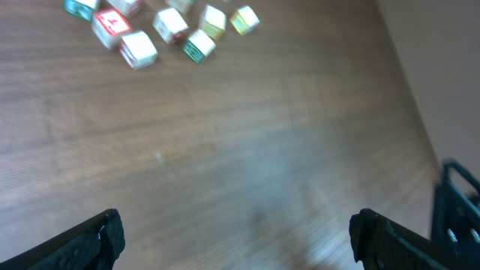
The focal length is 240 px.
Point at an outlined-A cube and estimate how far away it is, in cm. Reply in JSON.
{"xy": [110, 26], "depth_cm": 28.9}
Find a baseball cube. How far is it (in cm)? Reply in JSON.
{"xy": [199, 46], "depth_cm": 34.9}
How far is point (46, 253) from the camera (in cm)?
6.1
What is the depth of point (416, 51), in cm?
77.1
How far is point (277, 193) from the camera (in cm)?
40.4
